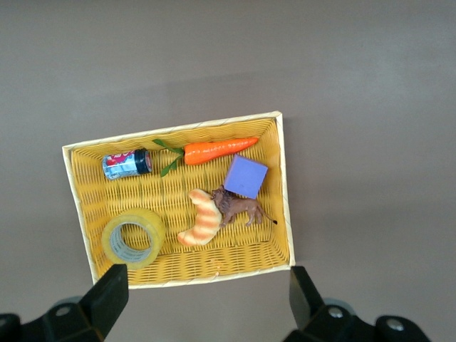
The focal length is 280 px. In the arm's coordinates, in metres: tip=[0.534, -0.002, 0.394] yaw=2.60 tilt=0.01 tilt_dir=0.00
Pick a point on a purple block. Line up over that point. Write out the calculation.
Purple block: pixel (246, 174)
Spot straight below the gripper: (224, 181)
Gap right in the picture ≈ 0.040 m
Gap up in the picture ≈ 0.016 m
Picture right, in the arm's axes = (cos(yaw), sin(yaw)) = (cos(2.60), sin(2.60)) = (-0.857, 0.516)
Picture up, in the arm's axes = (-sin(yaw), cos(yaw)) = (-0.516, -0.857)
Move = gap right × picture right + gap up × picture up = 0.040 × (-0.857, 0.516) + 0.016 × (-0.516, -0.857) = (-0.043, 0.007) m
New position = tip + move = (0.534, -0.002) + (-0.043, 0.007) = (0.491, 0.005) m
Length of the move = √((-0.043)² + 0.007²) = 0.044 m
Lined up already (within 0.02 m)? 0.044 ≥ 0.02, so no
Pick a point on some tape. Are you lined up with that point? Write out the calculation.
Tape: pixel (117, 251)
Spot straight below the gripper: (224, 181)
Gap right in the picture ≈ -0.210 m
Gap up in the picture ≈ -0.136 m
Picture right, in the arm's axes = (cos(yaw), sin(yaw)) = (cos(2.60), sin(2.60)) = (-0.857, 0.516)
Picture up, in the arm's axes = (-sin(yaw), cos(yaw)) = (-0.516, -0.857)
Move = gap right × picture right + gap up × picture up = -0.210 × (-0.857, 0.516) + (-0.136) × (-0.516, -0.857) = (0.250, 0.008) m
New position = tip + move = (0.534, -0.002) + (0.250, 0.008) = (0.784, 0.006) m
Length of the move = √(0.250² + 0.008²) = 0.250 m
Lined up (within 0.02 m)? 0.250 ≥ 0.02, so no
